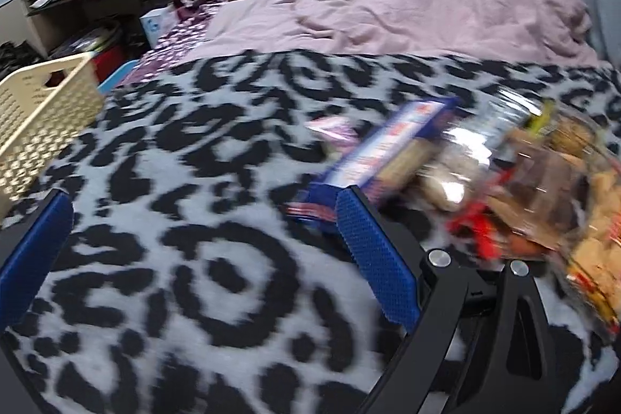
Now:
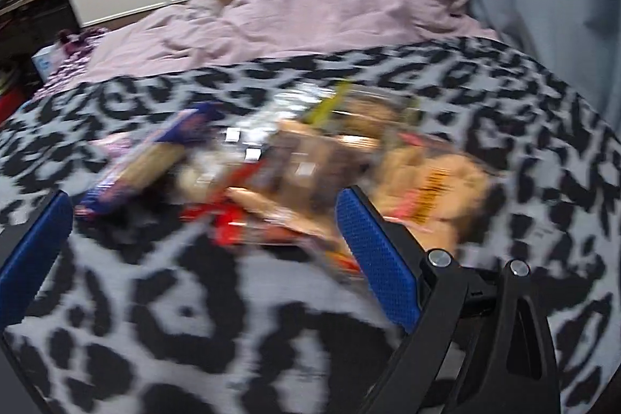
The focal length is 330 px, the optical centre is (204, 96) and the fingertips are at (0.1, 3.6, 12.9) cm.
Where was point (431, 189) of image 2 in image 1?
out of view
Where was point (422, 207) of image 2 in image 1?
out of view
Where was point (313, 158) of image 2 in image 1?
[554, 172]
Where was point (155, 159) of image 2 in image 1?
[412, 157]
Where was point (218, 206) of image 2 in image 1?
[471, 215]
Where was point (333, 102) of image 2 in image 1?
[545, 116]
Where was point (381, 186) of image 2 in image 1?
[598, 206]
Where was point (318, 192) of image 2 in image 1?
[557, 208]
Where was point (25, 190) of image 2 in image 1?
[199, 172]
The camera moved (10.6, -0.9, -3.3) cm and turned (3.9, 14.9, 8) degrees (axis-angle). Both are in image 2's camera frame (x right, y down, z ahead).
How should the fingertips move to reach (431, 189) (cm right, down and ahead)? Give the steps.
Match in image 1: out of view, so can't triangulate
Depth ~ 12.9 cm
Right of the camera ~ 11.1 cm
Down from the camera ~ 4.6 cm
From the fingertips = (right, down, depth) - fingertips = (11.1, 4.6, 12.9) - (0.1, 3.6, 12.9) = (11.0, 1.0, 0.0) cm
Would closing now pinch that exact spot? no
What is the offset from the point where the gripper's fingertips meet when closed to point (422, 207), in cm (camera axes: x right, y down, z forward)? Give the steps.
Match in image 1: out of view, so can't triangulate
Depth ~ 12.4 cm
Right of the camera ~ 10.3 cm
Down from the camera ~ 5.2 cm
From the fingertips = (right, down, depth) - fingertips = (10.3, 5.2, 12.4) - (0.1, 3.6, 12.9) = (10.2, 1.6, -0.5) cm
Would closing now pinch that exact spot? no
